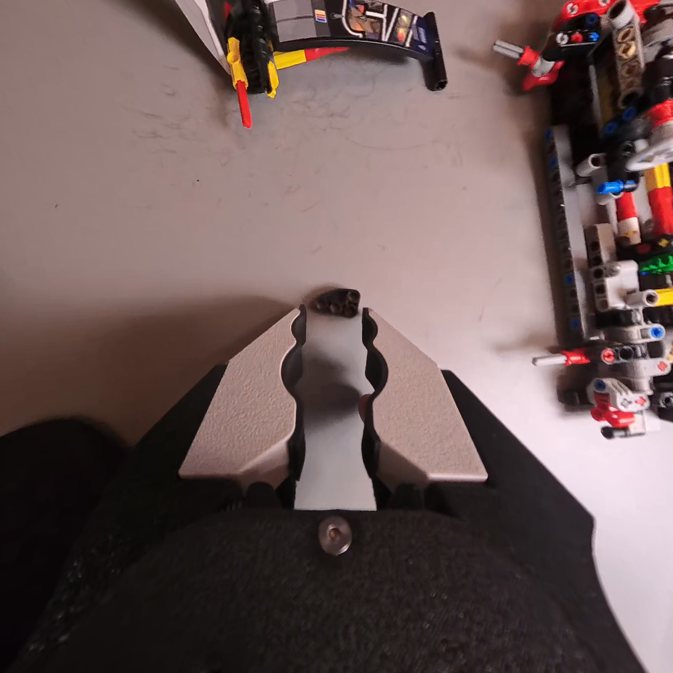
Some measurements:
(1) Which one is closer up, pixel <62, 109> or the assembly near <349, 25>?
Solution: The assembly near <349, 25>.
